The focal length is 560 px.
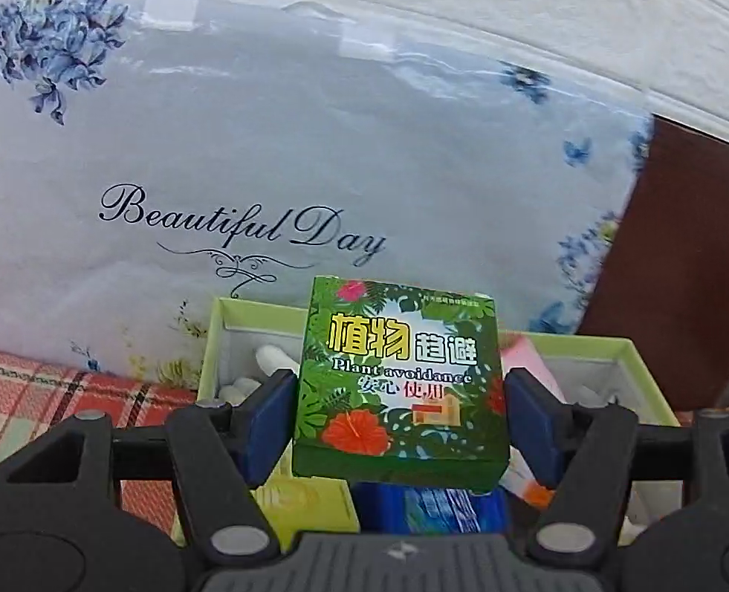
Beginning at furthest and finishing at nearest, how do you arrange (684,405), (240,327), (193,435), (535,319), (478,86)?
(684,405)
(535,319)
(240,327)
(478,86)
(193,435)

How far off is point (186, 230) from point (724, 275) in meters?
0.394

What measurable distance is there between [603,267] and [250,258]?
233 mm

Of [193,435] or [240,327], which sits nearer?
[193,435]

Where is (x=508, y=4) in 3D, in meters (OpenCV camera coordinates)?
(0.081, -0.166, 0.277)

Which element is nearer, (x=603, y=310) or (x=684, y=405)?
(x=603, y=310)

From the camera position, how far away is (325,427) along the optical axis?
0.139 meters

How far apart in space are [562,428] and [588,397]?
0.299 meters

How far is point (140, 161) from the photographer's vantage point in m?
0.286

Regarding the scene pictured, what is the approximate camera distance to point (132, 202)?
299mm

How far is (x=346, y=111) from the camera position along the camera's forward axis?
28.2cm

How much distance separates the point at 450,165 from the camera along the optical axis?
30.4 cm

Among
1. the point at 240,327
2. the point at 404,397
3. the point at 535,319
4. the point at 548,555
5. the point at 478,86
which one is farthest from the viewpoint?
the point at 535,319

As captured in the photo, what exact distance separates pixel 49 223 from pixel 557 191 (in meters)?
0.314

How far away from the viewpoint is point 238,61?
0.263 metres

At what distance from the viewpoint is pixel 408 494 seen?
22.2 centimetres

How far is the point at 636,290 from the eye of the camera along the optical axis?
1.208ft

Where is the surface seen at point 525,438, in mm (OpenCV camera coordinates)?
(38, 35, 127)

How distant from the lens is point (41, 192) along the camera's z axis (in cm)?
28.8

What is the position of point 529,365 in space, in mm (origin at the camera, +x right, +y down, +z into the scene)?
(95, 41, 311)

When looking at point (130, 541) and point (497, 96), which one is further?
point (497, 96)

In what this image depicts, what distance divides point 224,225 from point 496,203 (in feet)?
0.527

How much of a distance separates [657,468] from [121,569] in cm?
9.1
